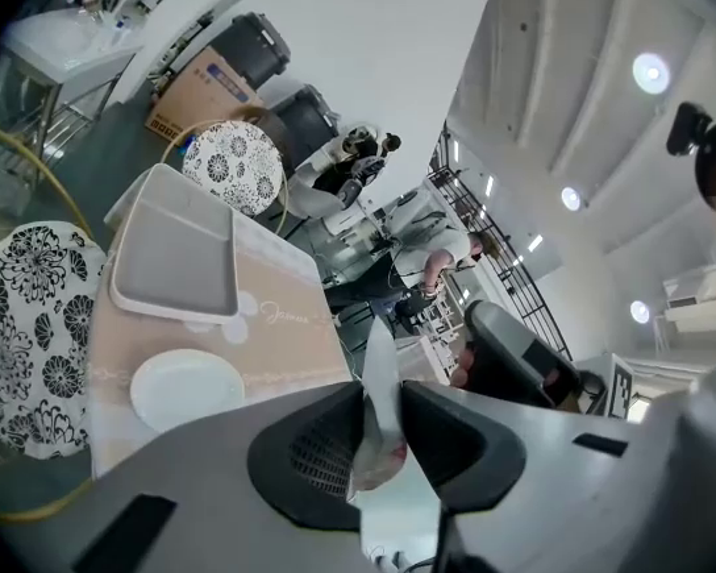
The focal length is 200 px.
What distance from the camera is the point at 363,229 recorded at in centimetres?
411.0

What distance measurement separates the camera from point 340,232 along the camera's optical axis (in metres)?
3.75

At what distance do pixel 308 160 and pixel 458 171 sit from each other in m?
6.11

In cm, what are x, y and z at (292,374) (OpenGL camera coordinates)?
(-15.3, -20.2, -43.0)

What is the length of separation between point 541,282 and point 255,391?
7.22m

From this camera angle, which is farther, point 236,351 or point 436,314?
point 436,314

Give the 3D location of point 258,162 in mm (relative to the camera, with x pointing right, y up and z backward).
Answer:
(-420, 509, -714)

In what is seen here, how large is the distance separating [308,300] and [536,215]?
707.5cm

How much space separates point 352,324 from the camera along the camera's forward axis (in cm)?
250.4

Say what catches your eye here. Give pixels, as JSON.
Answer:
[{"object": "thin pale packet", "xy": [378, 354]}, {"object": "plate", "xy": [187, 389]}]

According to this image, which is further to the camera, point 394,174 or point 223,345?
point 394,174

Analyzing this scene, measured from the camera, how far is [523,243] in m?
5.01

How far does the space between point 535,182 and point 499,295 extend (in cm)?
370.7

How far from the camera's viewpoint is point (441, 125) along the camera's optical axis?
2754 millimetres

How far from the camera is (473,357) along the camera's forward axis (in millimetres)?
134

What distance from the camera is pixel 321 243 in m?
3.16

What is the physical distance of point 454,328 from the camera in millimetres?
5161

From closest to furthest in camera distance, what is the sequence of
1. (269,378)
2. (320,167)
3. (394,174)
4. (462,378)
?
(462,378) → (269,378) → (320,167) → (394,174)
